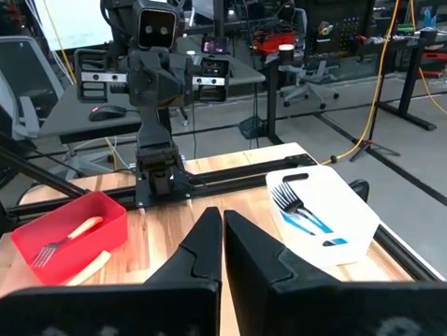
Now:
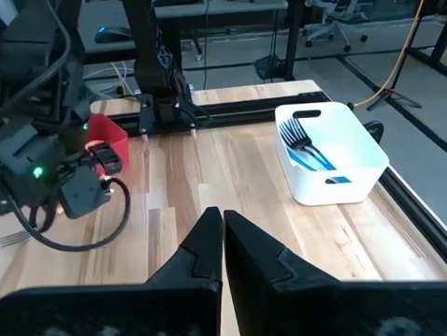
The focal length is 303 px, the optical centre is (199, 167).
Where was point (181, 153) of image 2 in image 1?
[179, 225]
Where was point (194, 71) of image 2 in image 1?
[182, 136]
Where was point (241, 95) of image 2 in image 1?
[232, 162]
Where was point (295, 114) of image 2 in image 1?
[284, 179]
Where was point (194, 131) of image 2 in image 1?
[189, 201]
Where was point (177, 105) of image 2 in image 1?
[171, 177]
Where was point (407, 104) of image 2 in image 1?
[386, 153]
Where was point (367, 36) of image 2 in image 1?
[339, 94]
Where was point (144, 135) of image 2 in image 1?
[141, 208]
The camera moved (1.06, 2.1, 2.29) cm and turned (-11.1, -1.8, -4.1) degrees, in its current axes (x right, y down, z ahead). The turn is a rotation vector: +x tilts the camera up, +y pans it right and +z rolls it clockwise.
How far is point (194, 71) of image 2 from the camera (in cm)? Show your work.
Match in image 1: (182, 136)
Lens distortion: small
Without the rotation = (182, 136) rotated by (11.1, 1.8, 4.1) degrees = (196, 74)
Parallax in y = 74 - 71 = 3 px, too small to triangulate
Depth by eye ≈ 297.7 cm
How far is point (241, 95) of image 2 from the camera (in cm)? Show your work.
Match in image 1: (232, 162)
Lens distortion: small
Without the rotation = (232, 162) rotated by (11.1, 1.8, 4.1) degrees = (245, 105)
Parallax in y = 105 - 95 = 10 px
Pixels from centre = 105 - 167 = -62 px
Depth = (focal length · move down - pixels from centre · move ahead) / parallax = (303 · 2.1 - (-62) · 2.29) / 10 = (636.3 - (-141.98)) / 10 = 778.28 / 10 = 77.8 cm
